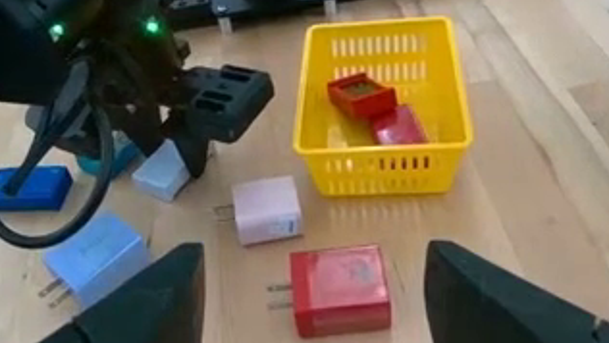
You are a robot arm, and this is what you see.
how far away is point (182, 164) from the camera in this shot 46.9 cm
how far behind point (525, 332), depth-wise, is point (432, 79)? 43.2 cm
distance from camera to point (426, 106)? 50.4 cm
